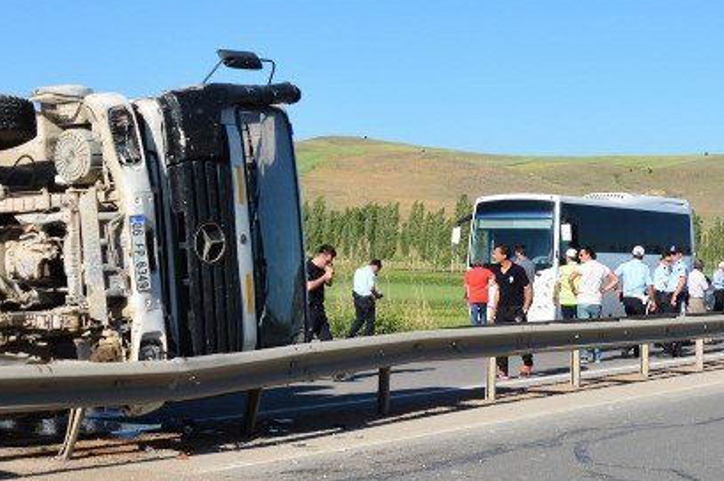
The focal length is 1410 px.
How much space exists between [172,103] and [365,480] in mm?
3401

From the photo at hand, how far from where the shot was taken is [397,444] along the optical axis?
10907 mm

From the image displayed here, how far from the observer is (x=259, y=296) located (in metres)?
11.3

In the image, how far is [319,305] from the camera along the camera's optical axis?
19.2 m

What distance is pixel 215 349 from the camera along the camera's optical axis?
10842mm

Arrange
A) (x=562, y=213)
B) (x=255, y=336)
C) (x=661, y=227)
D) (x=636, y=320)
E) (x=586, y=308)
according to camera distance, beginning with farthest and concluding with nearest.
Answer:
1. (x=661, y=227)
2. (x=562, y=213)
3. (x=586, y=308)
4. (x=636, y=320)
5. (x=255, y=336)

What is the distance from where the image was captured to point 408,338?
12.9m

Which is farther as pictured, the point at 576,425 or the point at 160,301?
the point at 576,425

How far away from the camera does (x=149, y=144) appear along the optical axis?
10.6m

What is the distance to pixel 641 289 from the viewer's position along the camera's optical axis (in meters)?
22.1

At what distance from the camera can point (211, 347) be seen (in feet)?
35.5

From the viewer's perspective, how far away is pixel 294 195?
1183 cm

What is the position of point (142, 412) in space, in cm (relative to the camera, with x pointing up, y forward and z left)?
(-126, 1039, 159)

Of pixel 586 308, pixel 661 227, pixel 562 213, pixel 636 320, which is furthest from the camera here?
pixel 661 227

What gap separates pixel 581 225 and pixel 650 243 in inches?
155

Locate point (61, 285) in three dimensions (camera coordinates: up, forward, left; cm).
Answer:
(-34, 1071, 225)

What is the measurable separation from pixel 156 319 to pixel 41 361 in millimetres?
1177

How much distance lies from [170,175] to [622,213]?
23.1 m

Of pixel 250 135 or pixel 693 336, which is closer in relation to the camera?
pixel 250 135

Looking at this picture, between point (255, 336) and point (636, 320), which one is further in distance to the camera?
point (636, 320)

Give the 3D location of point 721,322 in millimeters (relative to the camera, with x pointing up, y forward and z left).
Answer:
(-1122, 18908, -4891)

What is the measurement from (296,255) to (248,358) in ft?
4.87

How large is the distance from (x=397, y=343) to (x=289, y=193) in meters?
1.88
